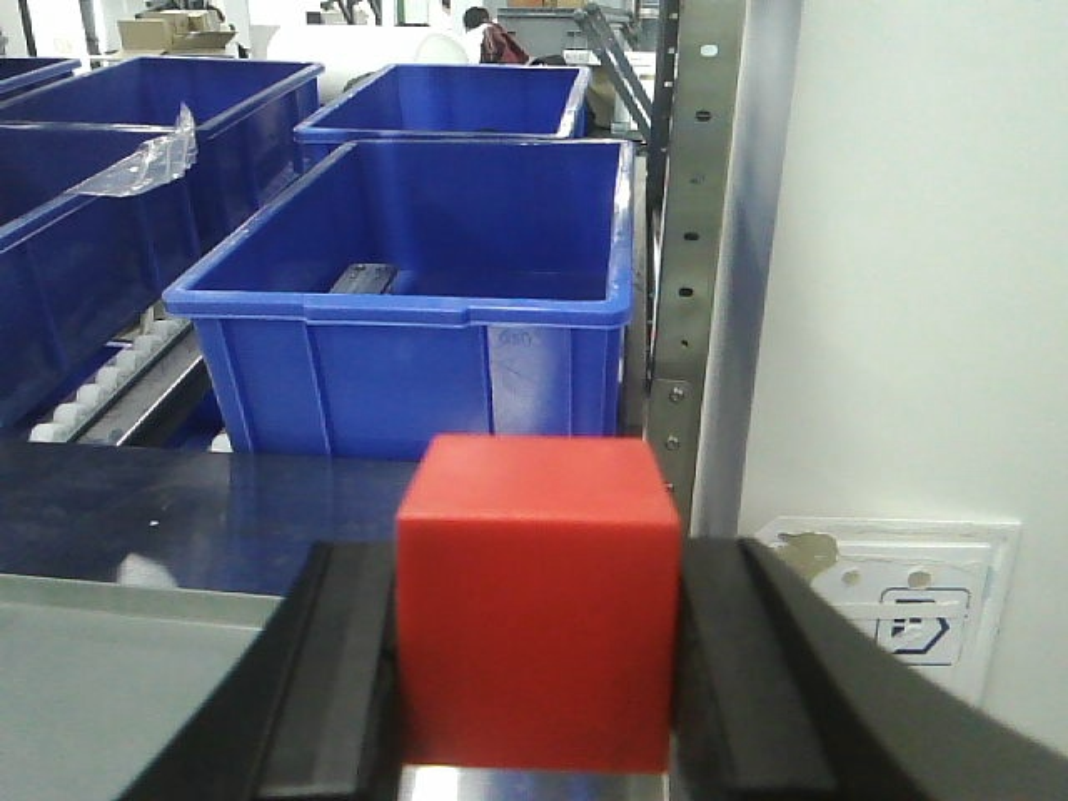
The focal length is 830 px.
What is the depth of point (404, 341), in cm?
61.5
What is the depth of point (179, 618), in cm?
47.7
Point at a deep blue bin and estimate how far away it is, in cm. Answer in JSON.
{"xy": [409, 100], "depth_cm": 140.5}
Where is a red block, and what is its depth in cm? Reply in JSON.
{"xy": [539, 543], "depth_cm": 9.0}
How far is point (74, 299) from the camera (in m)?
0.83
